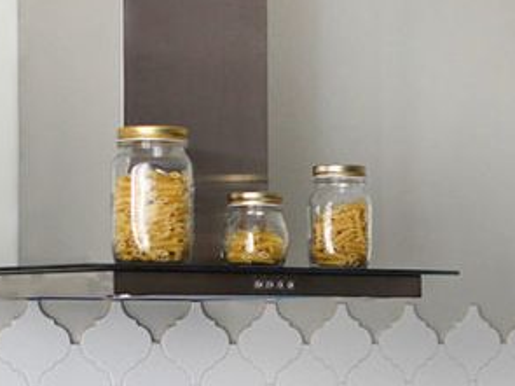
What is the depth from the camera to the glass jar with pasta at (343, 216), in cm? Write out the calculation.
Opposite edges: (341, 164), (341, 268)
Actual span parallel to the image plane: about 14.1 cm
Span in the image = 268 - 164 = 104 px
Focal length: about 1890 px
Distance = focal length * actual span / span in the image = 1890 * 14.1 / 104 = 256.2 cm
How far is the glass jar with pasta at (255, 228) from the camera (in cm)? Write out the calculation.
Opposite edges: (255, 190), (255, 265)
Actual span parallel to the image plane: about 9.6 cm
Span in the image = 265 - 190 = 75 px
Distance = focal length * actual span / span in the image = 1890 * 9.6 / 75 = 241.9 cm
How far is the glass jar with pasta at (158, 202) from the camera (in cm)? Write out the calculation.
Opposite edges: (152, 124), (152, 263)
Actual span parallel to the image plane: about 17.0 cm
Span in the image = 263 - 124 = 139 px
Distance = focal length * actual span / span in the image = 1890 * 17.0 / 139 = 231.2 cm
